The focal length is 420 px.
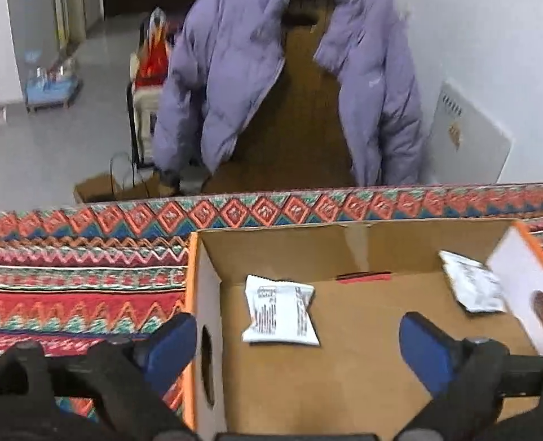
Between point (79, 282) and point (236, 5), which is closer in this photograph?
point (79, 282)

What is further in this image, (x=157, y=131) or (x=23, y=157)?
(x=23, y=157)

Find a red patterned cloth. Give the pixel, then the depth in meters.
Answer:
(21, 285), 0.378 meters

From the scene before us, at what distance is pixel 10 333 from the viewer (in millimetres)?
334

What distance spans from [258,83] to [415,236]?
2.304 ft

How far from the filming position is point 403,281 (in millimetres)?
412

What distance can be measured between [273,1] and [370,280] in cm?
76.1

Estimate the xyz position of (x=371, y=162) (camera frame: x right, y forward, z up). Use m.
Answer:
(0.263, 1.083, 0.152)

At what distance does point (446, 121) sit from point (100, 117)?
1.830m

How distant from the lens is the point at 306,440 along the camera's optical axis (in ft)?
0.199

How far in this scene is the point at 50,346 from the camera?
0.330m

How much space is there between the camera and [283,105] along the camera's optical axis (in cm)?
106.4

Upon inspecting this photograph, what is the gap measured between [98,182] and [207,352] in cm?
123.4

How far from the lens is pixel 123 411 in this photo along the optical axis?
70 millimetres

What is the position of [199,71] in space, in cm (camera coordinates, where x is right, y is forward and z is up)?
(-19.0, 103.6, 38.3)

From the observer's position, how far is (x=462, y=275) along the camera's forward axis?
14.95 inches

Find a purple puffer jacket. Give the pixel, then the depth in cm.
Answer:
[247, 65], 96.6 cm

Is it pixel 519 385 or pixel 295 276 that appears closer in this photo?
pixel 519 385

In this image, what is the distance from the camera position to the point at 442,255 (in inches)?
15.88

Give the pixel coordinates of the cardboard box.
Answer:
[212,285]
